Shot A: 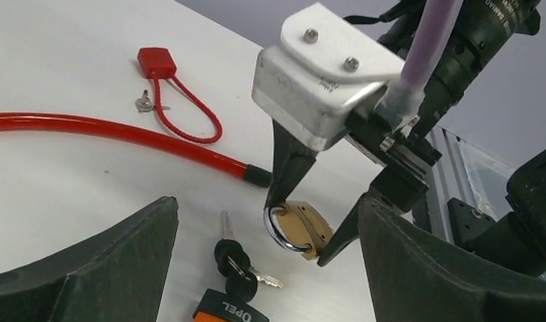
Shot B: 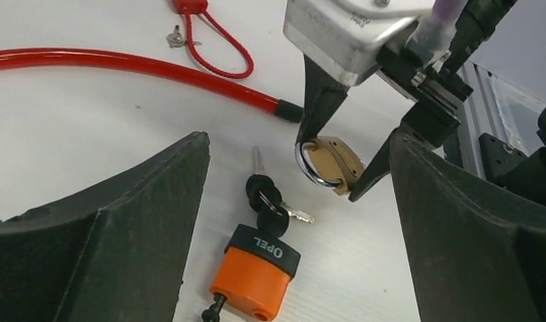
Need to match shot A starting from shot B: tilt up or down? up
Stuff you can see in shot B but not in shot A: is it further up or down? down
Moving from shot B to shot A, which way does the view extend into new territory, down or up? up
